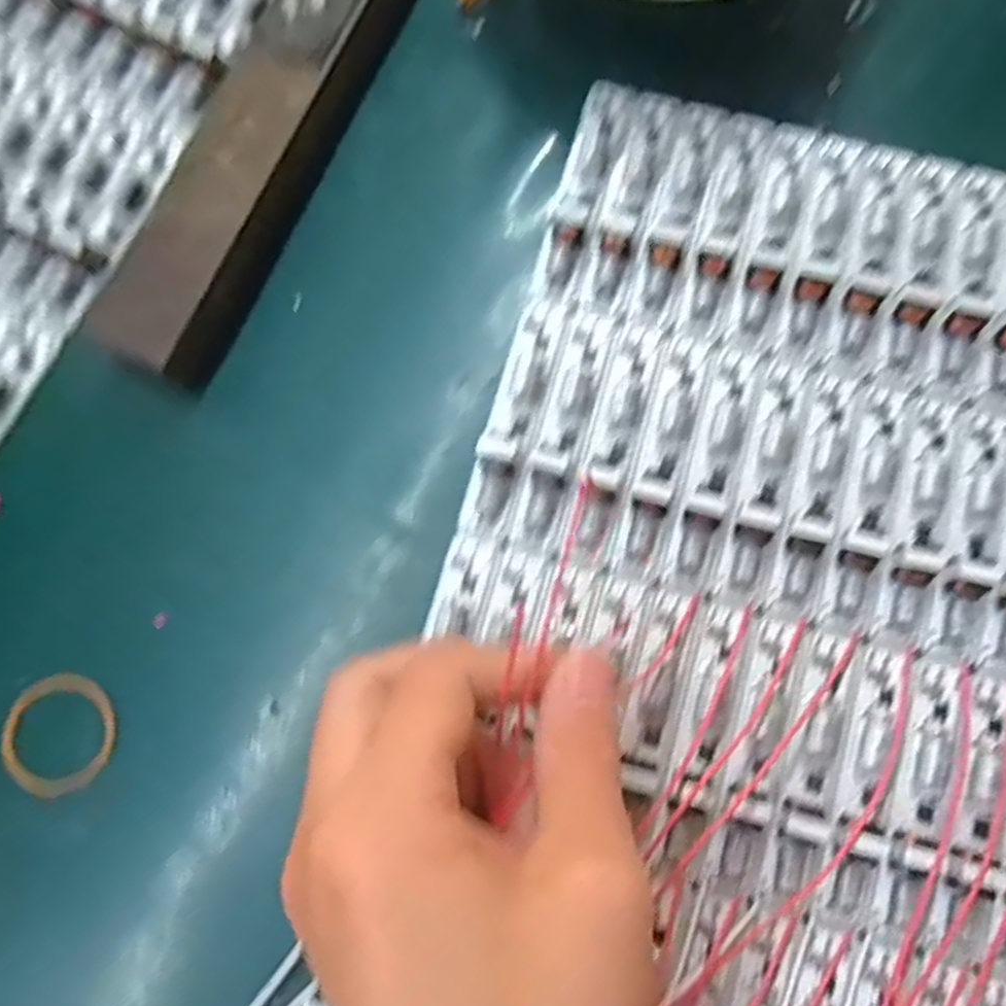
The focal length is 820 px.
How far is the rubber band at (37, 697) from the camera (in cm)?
23.1
